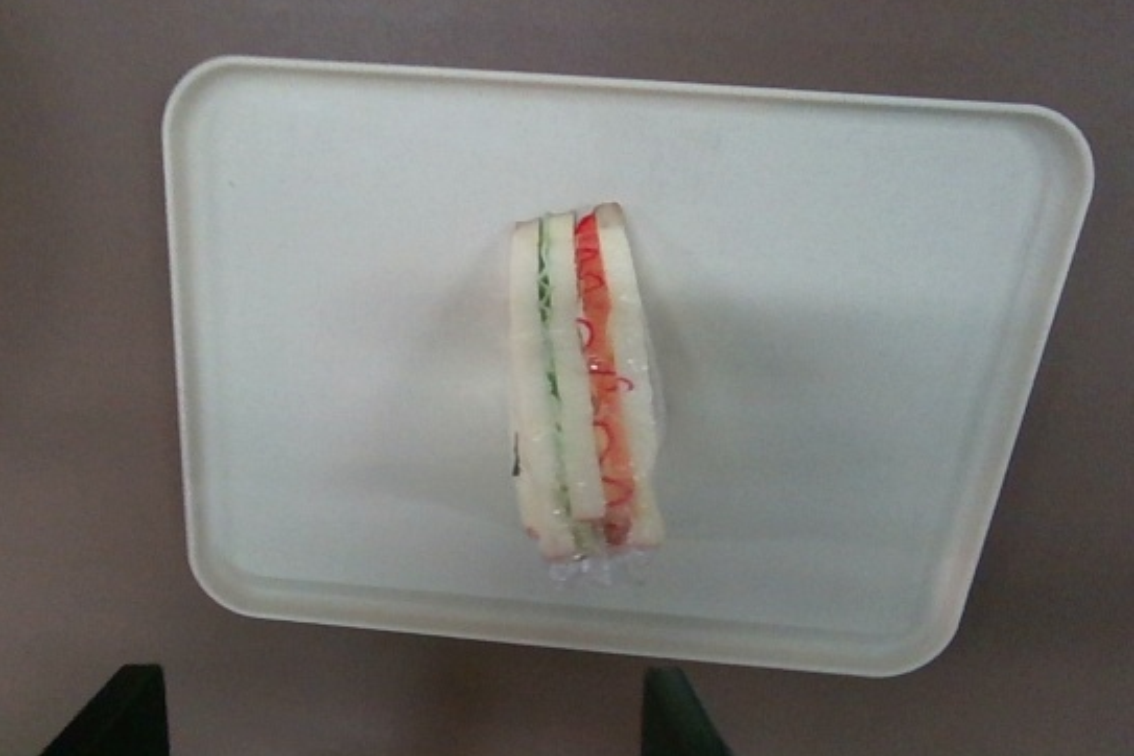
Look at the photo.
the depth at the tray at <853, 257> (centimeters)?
The tray at <853, 257> sits about 33.7 centimeters away.
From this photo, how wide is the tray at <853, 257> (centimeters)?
Close to 26.7 centimeters.
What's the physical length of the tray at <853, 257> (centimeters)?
About 38.0 centimeters, I think.
